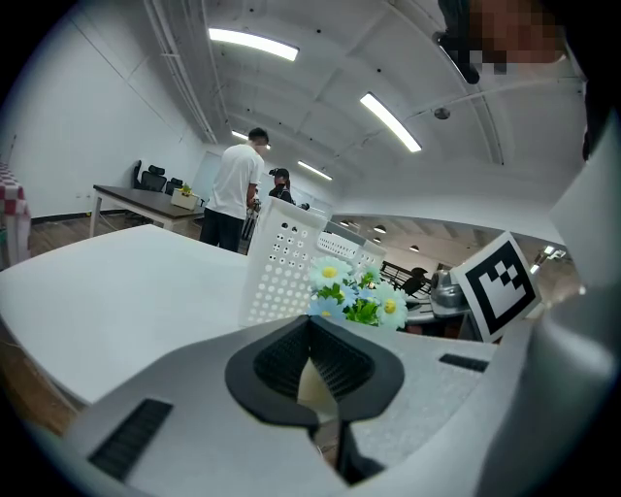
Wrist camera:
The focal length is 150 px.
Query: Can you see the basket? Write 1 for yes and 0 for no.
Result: 1
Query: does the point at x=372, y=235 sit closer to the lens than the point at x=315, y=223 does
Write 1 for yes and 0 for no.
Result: 0
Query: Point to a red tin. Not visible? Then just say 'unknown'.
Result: unknown
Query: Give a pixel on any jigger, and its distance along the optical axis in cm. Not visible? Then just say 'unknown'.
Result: unknown
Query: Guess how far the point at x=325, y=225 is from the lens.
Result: about 19.7 cm
